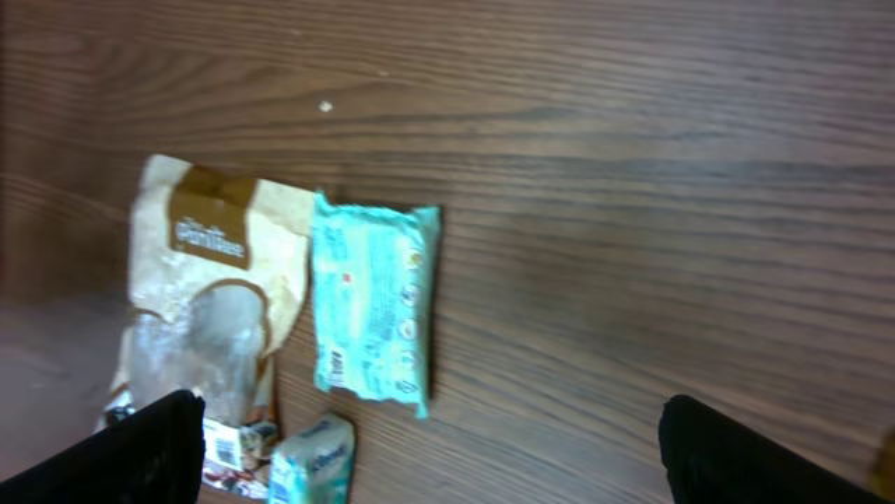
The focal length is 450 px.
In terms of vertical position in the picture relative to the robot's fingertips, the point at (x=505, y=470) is further down.
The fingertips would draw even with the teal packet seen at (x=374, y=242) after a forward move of 15.6 centimeters.
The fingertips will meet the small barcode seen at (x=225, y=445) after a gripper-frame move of 14.8 centimeters to the left, 17.6 centimeters down and 14.9 centimeters forward.
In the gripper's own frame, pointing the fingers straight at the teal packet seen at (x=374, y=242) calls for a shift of 3.9 centimeters to the left and 2.9 centimeters down.
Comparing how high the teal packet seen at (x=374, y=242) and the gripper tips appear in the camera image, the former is higher.
